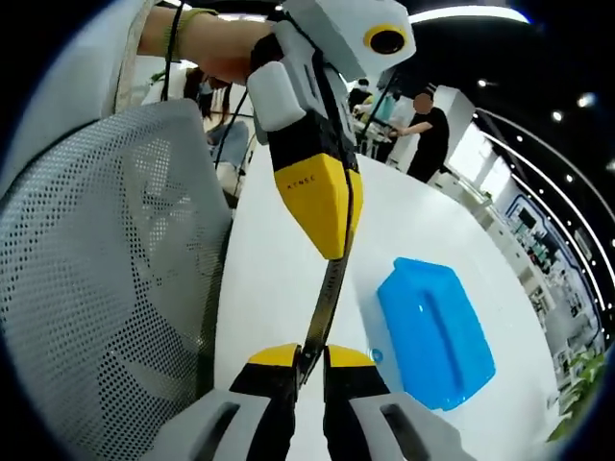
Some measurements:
The point at (400, 192) — depth?
Answer: The camera is 21.9 in from the point at (400, 192).
The tweezers at (327, 299) — depth?
Answer: The camera is 4.0 in from the tweezers at (327, 299).
The point at (457, 127) — depth?
Answer: The camera is 104.1 in from the point at (457, 127).
The point at (184, 325) — depth?
Answer: The camera is 5.6 in from the point at (184, 325).
The point at (249, 261) — depth?
Answer: The camera is 8.1 in from the point at (249, 261).
The point at (233, 362) — depth?
Answer: The camera is 5.2 in from the point at (233, 362).
How far away does the point at (246, 295) sit from the point where this was shot?
Answer: The point at (246, 295) sits about 7.0 in away.
What's the z-distance of the point at (421, 252) from the camera?
Answer: That's 13.6 in.
